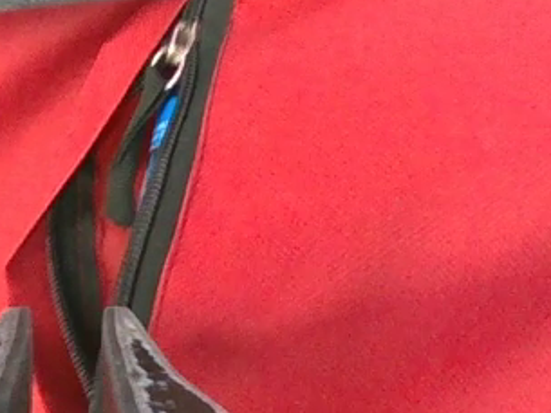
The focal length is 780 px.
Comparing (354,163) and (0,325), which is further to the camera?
(354,163)

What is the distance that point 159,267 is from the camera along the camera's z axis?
18.6 centimetres

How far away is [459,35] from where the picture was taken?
0.631 feet

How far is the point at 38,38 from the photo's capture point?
0.24m

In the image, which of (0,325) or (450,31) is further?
(450,31)

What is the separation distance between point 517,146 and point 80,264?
12.0cm

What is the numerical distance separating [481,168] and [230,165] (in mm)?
54

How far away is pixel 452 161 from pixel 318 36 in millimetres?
44

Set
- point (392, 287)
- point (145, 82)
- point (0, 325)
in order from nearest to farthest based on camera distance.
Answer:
point (0, 325), point (392, 287), point (145, 82)

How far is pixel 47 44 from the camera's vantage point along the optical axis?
23.6 centimetres

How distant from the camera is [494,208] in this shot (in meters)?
0.18

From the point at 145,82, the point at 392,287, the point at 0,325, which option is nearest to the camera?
the point at 0,325

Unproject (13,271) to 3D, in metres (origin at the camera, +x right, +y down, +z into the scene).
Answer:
(-0.078, 0.019, 0.223)

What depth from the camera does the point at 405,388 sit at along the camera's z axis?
178 mm

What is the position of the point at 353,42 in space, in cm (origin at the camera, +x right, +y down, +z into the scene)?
(1.7, -3.9, 19.5)

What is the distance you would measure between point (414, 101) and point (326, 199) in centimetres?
2.9

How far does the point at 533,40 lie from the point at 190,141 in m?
0.08

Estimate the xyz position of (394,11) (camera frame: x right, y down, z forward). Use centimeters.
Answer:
(2.7, -4.6, 19.8)

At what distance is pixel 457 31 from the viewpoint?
193 mm

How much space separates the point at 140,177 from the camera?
21.5 cm

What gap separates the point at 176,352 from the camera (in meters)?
0.18

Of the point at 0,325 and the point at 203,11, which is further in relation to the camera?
the point at 203,11

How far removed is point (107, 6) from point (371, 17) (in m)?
0.08
